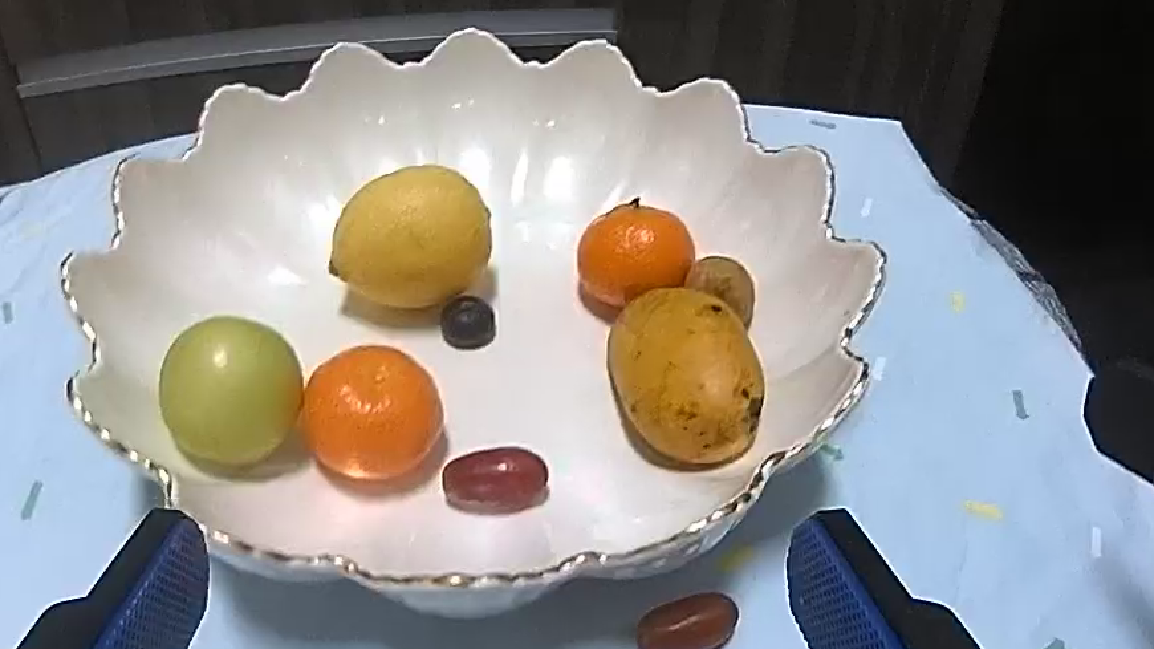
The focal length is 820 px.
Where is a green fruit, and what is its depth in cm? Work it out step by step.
Location: (230, 374)
Opposite edges: (213, 464), (245, 319)
Size in pixels = sqrt((245 - 213)^2 + (464 - 319)^2) = 148 px
True size ≈ 4.6 cm
Distance from the camera = focal length * true size / size in pixels = 820 * 4.6 / 148 = 25.5 cm
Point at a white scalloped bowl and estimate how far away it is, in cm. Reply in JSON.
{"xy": [230, 224], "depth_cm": 33.0}
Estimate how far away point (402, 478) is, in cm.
26.7
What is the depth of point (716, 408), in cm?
24.4
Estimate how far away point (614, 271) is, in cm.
30.6
